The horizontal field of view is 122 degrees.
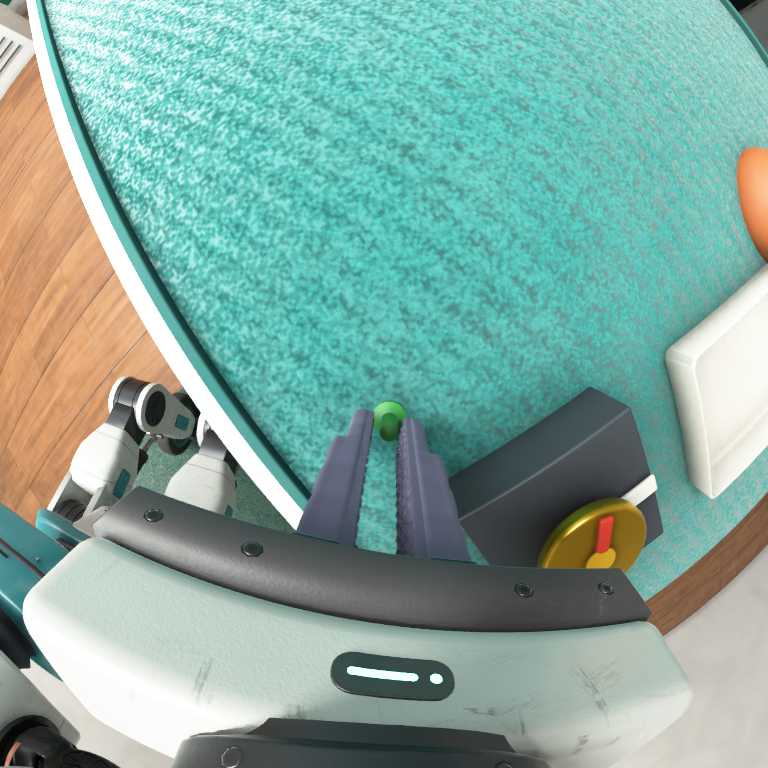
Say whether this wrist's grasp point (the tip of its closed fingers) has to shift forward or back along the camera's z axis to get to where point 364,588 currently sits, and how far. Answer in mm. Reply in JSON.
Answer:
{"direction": "back", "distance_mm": 145}

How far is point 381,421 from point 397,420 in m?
0.013

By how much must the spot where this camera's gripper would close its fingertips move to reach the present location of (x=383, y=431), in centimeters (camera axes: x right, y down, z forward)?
(-0.1, -0.2, -0.6)

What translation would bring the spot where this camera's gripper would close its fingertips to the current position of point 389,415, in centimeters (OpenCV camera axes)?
(0.2, -0.9, 1.0)

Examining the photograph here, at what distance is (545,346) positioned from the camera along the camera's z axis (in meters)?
0.215

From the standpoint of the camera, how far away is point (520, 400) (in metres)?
0.224

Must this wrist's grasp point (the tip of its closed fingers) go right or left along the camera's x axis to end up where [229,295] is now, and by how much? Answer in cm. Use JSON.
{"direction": "left", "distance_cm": 10.0}

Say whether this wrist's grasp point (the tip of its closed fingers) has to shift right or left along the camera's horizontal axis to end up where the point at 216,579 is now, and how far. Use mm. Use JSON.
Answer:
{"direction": "left", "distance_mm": 31}

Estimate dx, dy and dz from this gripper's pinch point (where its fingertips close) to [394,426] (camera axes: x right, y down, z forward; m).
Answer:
(0.005, -0.005, -0.006)

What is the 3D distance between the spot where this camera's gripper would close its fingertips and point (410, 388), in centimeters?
3.5

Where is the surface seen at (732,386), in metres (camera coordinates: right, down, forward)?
(0.307, 0.002, 0.213)

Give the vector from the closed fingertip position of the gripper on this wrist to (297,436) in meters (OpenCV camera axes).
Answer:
(-0.058, 0.007, 0.027)

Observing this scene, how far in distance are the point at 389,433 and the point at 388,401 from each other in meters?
0.029

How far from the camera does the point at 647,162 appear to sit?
179 mm

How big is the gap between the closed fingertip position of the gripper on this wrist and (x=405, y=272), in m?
0.095

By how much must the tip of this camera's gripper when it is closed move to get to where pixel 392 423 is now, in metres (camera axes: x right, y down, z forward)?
(0.004, -0.006, -0.003)

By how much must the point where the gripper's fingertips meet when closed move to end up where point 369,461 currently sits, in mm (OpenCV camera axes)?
(-10, 23, 30)

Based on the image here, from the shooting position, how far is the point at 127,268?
265mm

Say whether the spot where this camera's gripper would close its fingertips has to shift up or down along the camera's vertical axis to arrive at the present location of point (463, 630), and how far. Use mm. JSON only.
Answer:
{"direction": "down", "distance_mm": 18}
